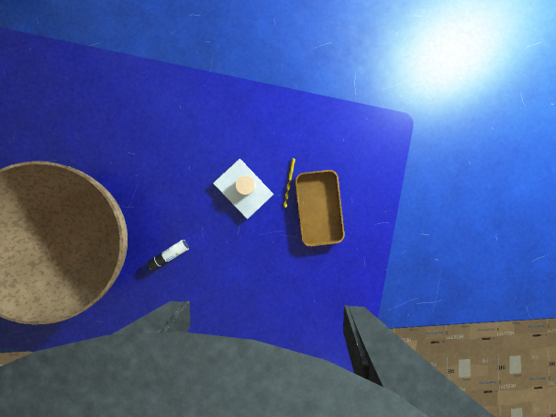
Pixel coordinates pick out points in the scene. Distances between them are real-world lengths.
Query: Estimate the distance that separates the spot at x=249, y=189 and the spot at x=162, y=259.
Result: about 136mm
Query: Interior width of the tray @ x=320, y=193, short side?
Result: about 51mm
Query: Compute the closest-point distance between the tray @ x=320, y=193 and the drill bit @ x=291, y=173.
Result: about 4mm
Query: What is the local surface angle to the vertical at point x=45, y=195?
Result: about 53°
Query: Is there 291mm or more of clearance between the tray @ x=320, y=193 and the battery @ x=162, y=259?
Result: nope
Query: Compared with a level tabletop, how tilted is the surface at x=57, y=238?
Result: about 0°
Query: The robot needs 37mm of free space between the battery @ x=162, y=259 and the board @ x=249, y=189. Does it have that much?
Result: yep
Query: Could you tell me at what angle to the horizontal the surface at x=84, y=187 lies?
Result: about 43°
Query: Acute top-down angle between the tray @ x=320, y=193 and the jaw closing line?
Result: about 82°
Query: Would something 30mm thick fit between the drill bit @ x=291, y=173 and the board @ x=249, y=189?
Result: nope
